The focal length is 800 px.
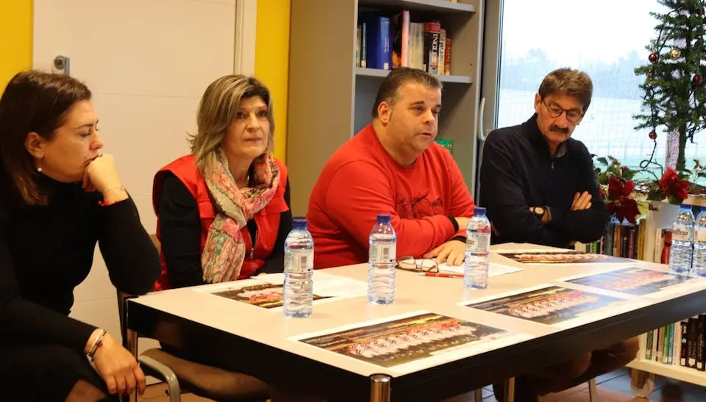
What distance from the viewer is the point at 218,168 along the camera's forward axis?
2408 millimetres

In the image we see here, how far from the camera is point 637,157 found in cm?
419

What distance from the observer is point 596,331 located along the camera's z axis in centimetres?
184

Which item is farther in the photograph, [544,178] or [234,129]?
[544,178]

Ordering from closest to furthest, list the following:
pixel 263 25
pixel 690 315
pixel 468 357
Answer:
pixel 468 357 → pixel 690 315 → pixel 263 25

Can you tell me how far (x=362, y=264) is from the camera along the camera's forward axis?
8.04 feet

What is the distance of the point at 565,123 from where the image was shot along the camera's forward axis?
10.2ft

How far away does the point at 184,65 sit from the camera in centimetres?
357

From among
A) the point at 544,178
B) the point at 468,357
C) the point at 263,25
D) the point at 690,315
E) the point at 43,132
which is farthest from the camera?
the point at 263,25

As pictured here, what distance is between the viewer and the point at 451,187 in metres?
2.92

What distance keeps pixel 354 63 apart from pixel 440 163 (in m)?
1.01

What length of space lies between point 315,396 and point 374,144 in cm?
142

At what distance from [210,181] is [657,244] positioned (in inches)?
89.7

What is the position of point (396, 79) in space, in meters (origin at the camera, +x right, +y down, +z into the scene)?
(0.15, -0.42, 2.78)

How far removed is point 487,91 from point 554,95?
5.02 ft

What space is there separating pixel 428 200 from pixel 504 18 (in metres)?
2.22

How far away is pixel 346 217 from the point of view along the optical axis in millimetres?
2594

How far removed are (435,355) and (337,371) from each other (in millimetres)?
207

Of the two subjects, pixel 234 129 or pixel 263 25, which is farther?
pixel 263 25

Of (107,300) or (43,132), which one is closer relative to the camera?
(43,132)

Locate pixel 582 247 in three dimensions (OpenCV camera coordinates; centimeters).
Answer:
(112, 23, 391)

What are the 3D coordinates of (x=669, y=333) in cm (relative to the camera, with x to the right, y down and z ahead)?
(143, 60, 361)

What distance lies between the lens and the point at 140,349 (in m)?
3.55
